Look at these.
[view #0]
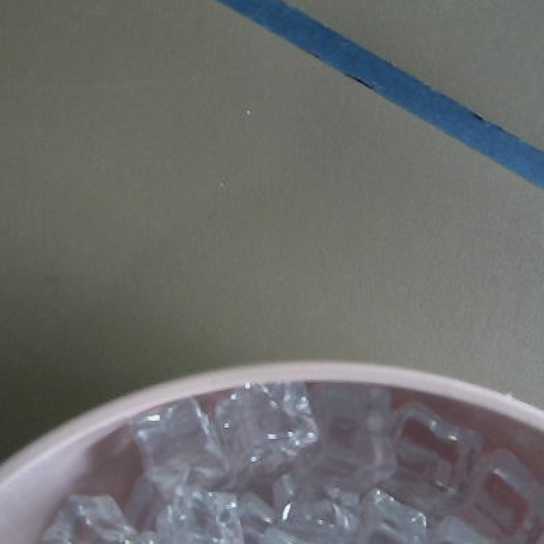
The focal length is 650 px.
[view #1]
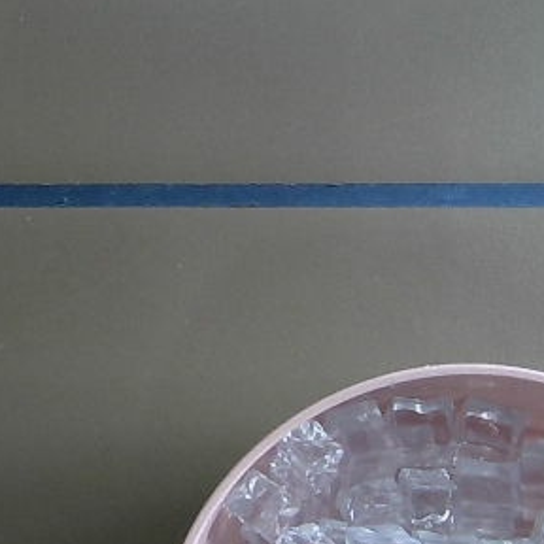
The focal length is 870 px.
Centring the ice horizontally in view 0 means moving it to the left.
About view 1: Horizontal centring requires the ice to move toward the left.
